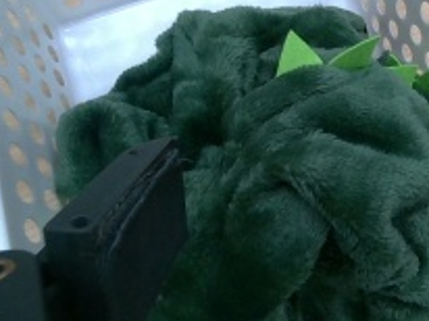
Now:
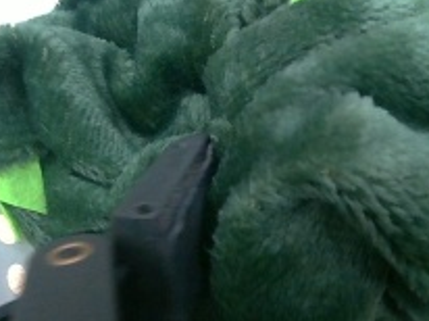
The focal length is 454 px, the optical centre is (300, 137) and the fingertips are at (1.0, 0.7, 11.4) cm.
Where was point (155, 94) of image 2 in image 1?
[184, 145]
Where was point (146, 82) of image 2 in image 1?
[178, 137]
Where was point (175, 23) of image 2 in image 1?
[199, 97]
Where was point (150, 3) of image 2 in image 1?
[181, 84]
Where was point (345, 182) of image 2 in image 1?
[296, 169]
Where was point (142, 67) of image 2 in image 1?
[176, 126]
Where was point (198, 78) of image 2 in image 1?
[215, 132]
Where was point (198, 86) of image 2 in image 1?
[214, 139]
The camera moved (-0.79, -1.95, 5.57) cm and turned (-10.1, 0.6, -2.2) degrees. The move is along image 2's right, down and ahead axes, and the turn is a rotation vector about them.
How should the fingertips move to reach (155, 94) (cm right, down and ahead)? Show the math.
Match in image 1: (184, 145)
Lens distortion: small
With the camera's turn undone = (184, 145) rotated by (10.1, -0.6, 2.2) degrees = (179, 60)
Shift in y = 60 - 94 = -34 px
Pixels from centre = 60 - 137 = -77 px
Depth = (focal length · move down - pixels from centre · move ahead) / shift = (454 · (-1.95) - (-77) · 5.57) / (-34) = (-885.3 - (-428.89)) / (-34) = -456.41 / (-34) = 13.4 cm
Right of the camera = (x - centre x) · depth / focal length = (155 - 300) · 13.4 / 454 = -4.3 cm
Down from the camera = (y - centre y) · depth / focal length = (94 - 137) · 13.4 / 454 = -1.3 cm
From the fingertips = (right, down, depth) - fingertips = (-4.3, -1.3, 13.4) - (1.0, 0.7, 11.4) = (-5.3, -2.0, 2.0) cm
Would the fingertips close on that exact spot? no
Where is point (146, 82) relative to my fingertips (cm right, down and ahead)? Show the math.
Match in image 1: (178, 137)
Lens distortion: small
With the camera's turn undone = (178, 137) rotated by (10.1, -0.6, 2.2) degrees = (172, 51)
Shift in y = 51 - 82 = -31 px
Pixels from centre = 51 - 137 = -86 px
Depth = (focal length · move down - pixels from centre · move ahead) / shift = (454 · (-1.95) - (-86) · 5.57) / (-31) = (-885.3 - (-479.02)) / (-31) = -406.28 / (-31) = 13.1 cm
Right of the camera = (x - centre x) · depth / focal length = (146 - 300) · 13.1 / 454 = -4.4 cm
Down from the camera = (y - centre y) · depth / focal length = (82 - 137) · 13.1 / 454 = -1.6 cm
From the fingertips = (right, down, depth) - fingertips = (-4.4, -1.6, 13.1) - (1.0, 0.7, 11.4) = (-5.4, -2.3, 1.7) cm
Would the fingertips close on that exact spot? no
